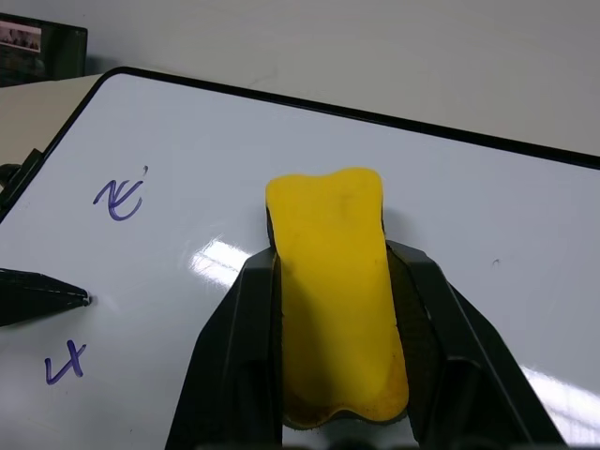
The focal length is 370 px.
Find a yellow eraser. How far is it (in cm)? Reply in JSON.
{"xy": [342, 358], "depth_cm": 8.6}
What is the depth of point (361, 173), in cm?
10.7
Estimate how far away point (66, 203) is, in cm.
16.2
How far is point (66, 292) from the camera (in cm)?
13.2
